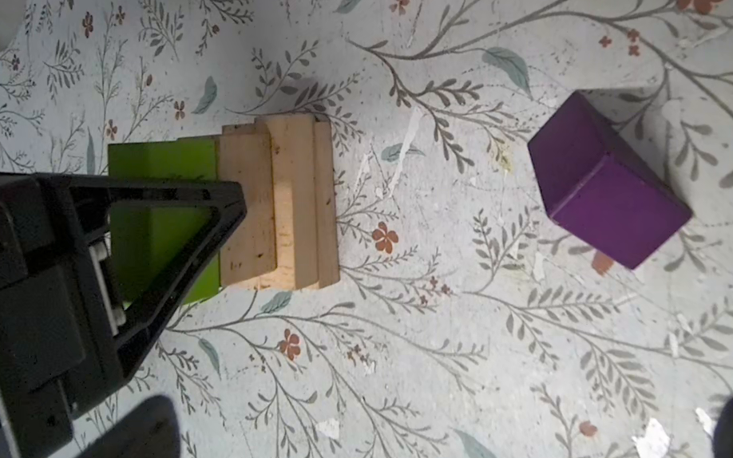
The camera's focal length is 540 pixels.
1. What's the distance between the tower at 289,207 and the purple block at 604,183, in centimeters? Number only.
14.3
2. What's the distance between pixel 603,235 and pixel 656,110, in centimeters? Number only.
4.5
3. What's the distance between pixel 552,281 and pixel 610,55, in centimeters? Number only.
8.3
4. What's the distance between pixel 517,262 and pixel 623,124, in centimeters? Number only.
6.7
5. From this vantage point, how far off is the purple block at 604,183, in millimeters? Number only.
161
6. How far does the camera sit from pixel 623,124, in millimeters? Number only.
177
